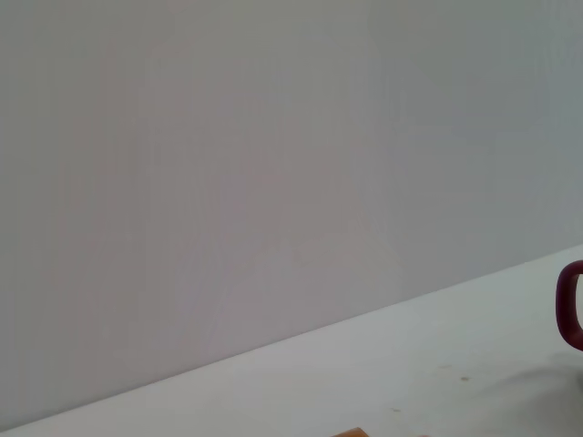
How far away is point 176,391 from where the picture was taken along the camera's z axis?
0.46m

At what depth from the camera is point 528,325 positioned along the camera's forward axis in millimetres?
454

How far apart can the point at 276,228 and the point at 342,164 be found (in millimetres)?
91

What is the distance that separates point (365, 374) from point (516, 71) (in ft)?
1.24

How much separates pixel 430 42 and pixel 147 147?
11.73 inches

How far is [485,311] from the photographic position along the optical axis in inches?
19.78

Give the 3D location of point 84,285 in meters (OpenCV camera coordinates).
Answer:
(-0.165, 0.053, 0.459)

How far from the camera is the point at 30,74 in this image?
0.43 m

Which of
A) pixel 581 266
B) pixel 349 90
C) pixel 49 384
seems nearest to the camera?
pixel 581 266

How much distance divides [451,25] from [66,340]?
466 millimetres

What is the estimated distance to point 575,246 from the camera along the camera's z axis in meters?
0.66

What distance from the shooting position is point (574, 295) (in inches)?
13.69

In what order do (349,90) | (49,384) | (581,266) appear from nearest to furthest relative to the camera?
(581,266), (49,384), (349,90)

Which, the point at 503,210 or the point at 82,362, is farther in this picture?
the point at 503,210

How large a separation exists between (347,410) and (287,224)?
199 millimetres

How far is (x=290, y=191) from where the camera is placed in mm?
518

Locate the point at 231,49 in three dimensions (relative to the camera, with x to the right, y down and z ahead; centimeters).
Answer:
(-4.6, -14.8, 48.1)

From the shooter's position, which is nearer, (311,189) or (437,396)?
(437,396)

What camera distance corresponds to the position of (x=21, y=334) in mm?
446

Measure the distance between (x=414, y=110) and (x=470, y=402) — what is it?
308mm

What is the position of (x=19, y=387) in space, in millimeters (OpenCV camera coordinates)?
(-213, 134, 449)

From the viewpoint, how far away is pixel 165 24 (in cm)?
45.8

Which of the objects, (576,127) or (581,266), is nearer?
(581,266)
